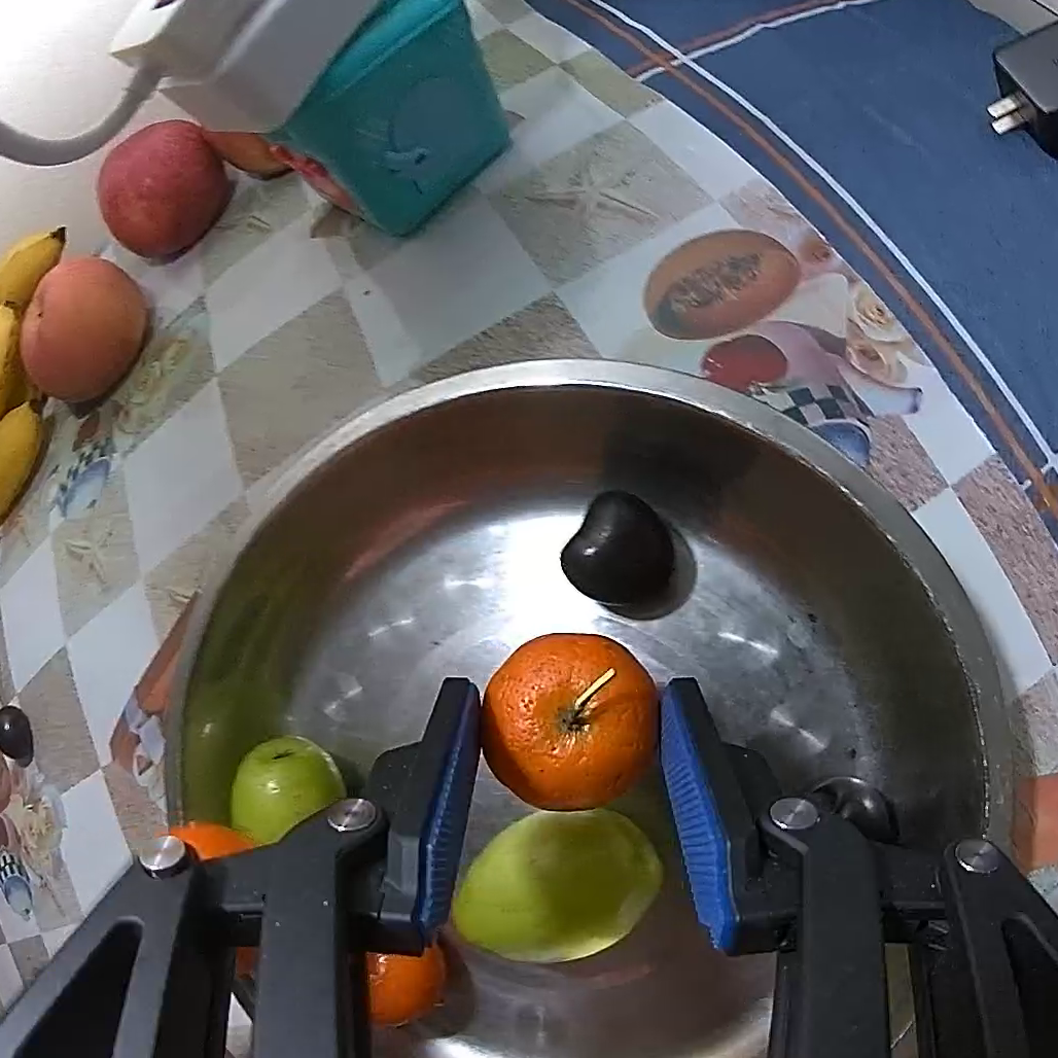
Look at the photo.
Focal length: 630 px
1. For my lab report, what is the width of the dark plum-like fruit at (x=619, y=549) (millimetres)? Leave out the unit.
27
2. At what distance from the camera does the dark plum-like fruit at (x=619, y=549) appear (millimetres)? Leave out the unit.
156
3. Of the blue striped cloth at (x=1030, y=240) and the larger yellow-green fruit at (x=557, y=888), which is a longer way from the camera?
blue striped cloth
4. From the camera's point of view, which is nearer: the wide steel bowl at (x=896, y=528) or the small green apple at (x=284, y=785)?
wide steel bowl
5. What's the camera's distance to the teal box at (x=392, y=127) (millimetres)? Leave out the unit.
178
